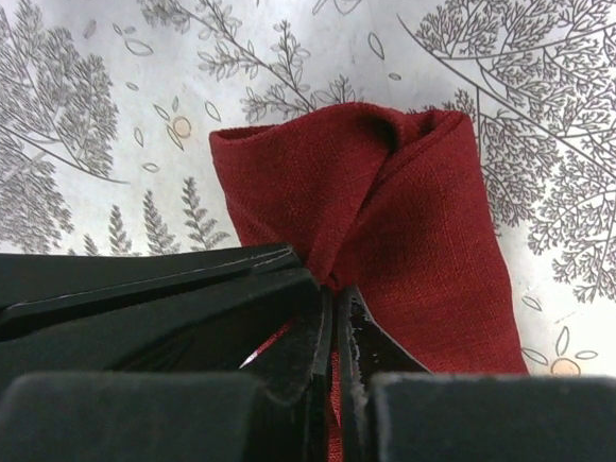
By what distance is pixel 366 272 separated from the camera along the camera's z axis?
0.141m

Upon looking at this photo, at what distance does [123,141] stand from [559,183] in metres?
0.158

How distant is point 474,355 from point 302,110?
100 millimetres

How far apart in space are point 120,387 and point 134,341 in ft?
0.175

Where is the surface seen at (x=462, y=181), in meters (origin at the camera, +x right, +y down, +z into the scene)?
(0.044, -0.014, 0.129)

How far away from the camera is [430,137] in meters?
0.126

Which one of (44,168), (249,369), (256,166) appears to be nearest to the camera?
(249,369)

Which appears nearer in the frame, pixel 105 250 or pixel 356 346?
pixel 356 346

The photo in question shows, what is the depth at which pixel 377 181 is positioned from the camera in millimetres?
128

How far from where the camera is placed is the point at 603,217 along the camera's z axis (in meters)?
0.138

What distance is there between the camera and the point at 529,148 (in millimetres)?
139

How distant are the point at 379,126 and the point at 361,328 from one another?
0.185 feet

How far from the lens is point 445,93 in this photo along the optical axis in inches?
5.64

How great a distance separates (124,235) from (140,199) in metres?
0.018

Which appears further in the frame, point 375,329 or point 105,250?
point 105,250

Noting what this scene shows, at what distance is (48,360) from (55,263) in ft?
0.070

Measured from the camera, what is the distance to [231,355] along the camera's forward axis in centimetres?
11.1

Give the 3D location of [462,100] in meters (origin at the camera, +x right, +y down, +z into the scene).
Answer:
(0.049, -0.041, 0.142)

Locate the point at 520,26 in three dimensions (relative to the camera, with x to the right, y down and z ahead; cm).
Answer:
(6.3, -6.1, 13.2)

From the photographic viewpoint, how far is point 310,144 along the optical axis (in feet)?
0.411

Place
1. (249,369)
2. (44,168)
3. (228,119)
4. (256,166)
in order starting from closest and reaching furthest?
(249,369) → (256,166) → (228,119) → (44,168)

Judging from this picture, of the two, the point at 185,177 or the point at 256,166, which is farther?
the point at 185,177

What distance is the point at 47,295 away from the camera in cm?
8.4
